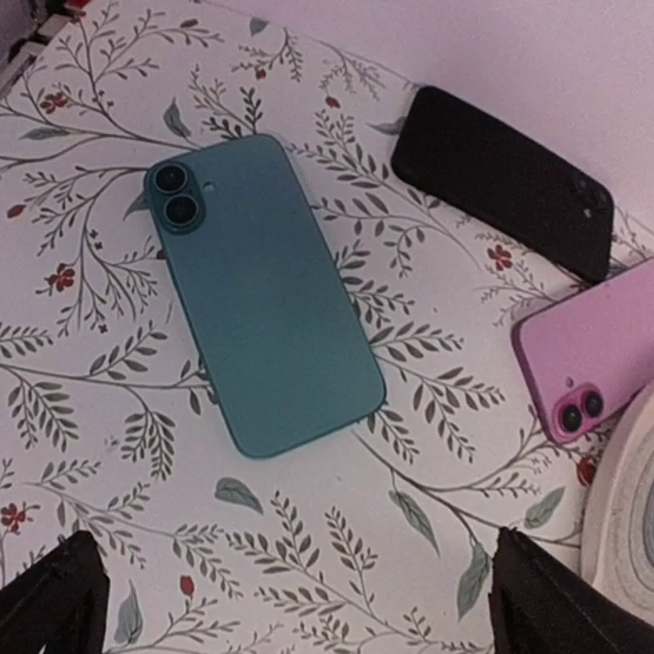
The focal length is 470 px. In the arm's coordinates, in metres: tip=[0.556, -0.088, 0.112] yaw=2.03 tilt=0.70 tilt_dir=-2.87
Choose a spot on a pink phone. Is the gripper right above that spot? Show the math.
Pink phone: pixel (602, 347)
Where the gripper would land: (262, 501)
Error right in the picture ≈ 0.185 m
Error up in the picture ≈ 0.069 m
Picture right, in the arm's axes = (cos(yaw), sin(yaw)) = (cos(2.03), sin(2.03)) = (-0.443, 0.896)
Picture up, in the arm's axes = (-sin(yaw), cos(yaw)) = (-0.896, -0.443)
Move = error right × picture right + error up × picture up = 0.185 × (-0.443, 0.896) + 0.069 × (-0.896, -0.443) = (-0.144, 0.135) m
Target = tip + move = (0.556, -0.088) + (-0.144, 0.135) = (0.412, 0.047) m
Distance to move = √((-0.144)² + 0.135²) = 0.197 m
Lined up (within 0.02 m)? 0.197 ≥ 0.02, so no
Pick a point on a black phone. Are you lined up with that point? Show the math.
Black phone: pixel (505, 181)
Where the gripper would land: (262, 501)
Error right in the picture ≈ 0.132 m
Error up in the picture ≈ 0.163 m
Picture right, in the arm's axes = (cos(yaw), sin(yaw)) = (cos(2.03), sin(2.03)) = (-0.443, 0.896)
Picture up, in the arm's axes = (-sin(yaw), cos(yaw)) = (-0.896, -0.443)
Move = error right × picture right + error up × picture up = 0.132 × (-0.443, 0.896) + 0.163 × (-0.896, -0.443) = (-0.205, 0.046) m
Target = tip + move = (0.556, -0.088) + (-0.205, 0.046) = (0.351, -0.042) m
Distance to move = √((-0.205)² + 0.046²) = 0.210 m
Lined up (within 0.02 m)? 0.210 ≥ 0.02, so no
